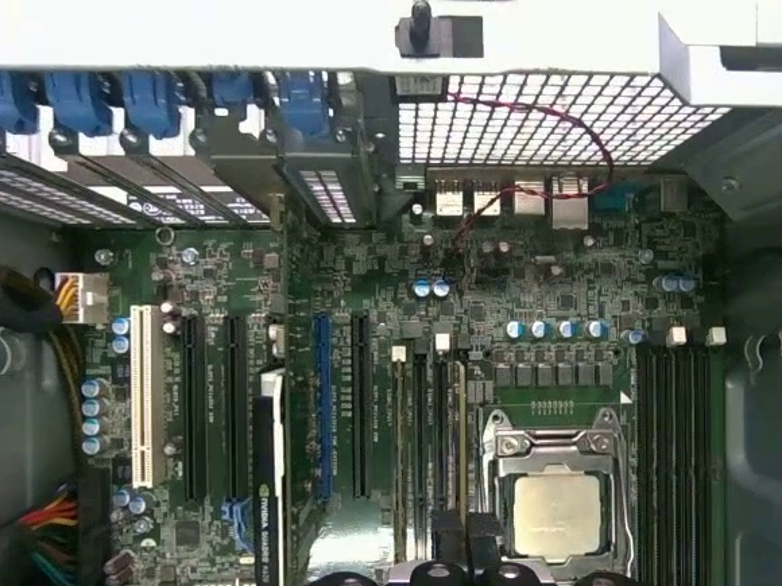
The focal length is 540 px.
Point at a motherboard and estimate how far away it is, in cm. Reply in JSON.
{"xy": [453, 377], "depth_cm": 26.7}
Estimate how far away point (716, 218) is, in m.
0.277
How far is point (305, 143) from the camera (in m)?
0.156
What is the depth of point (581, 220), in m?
0.242
